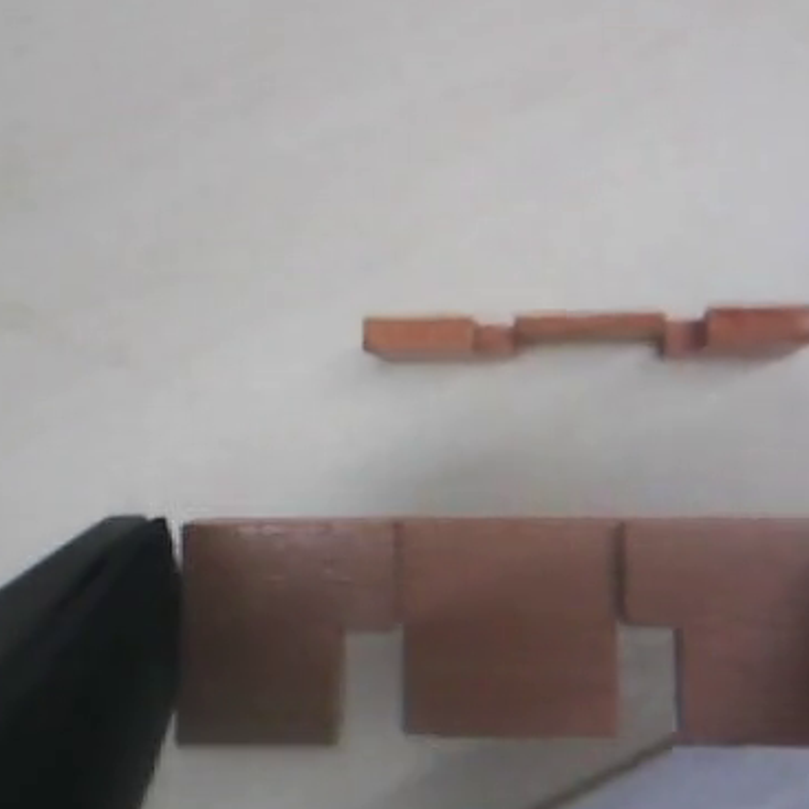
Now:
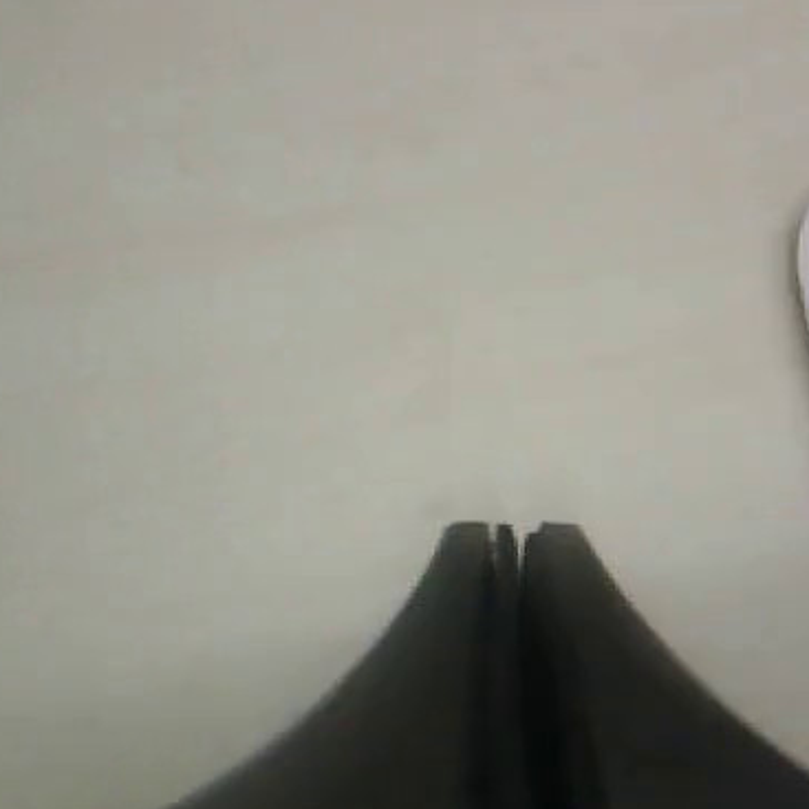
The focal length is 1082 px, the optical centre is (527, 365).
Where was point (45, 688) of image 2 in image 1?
out of view
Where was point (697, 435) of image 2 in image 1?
out of view
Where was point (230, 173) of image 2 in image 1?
out of view
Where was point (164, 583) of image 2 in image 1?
out of view
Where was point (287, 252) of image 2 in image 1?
out of view
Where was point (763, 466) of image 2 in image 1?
out of view
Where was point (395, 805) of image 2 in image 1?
on the gripper
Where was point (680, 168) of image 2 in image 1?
out of view
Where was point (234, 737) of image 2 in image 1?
out of view
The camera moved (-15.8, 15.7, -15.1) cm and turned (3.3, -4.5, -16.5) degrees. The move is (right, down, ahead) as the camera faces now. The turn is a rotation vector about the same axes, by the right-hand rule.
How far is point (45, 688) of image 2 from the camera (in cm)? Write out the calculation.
Match in image 1: out of view, so can't triangulate
Depth ≈ 32.6 cm
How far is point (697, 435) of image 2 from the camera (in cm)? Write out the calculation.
Match in image 1: out of view, so can't triangulate
Depth ≈ 32.5 cm
